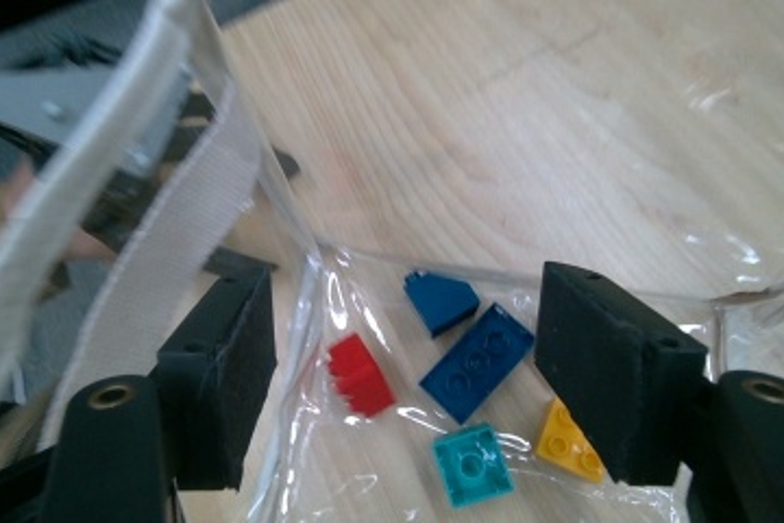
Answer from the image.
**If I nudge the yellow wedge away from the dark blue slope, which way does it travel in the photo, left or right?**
right

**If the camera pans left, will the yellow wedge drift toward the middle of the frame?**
no

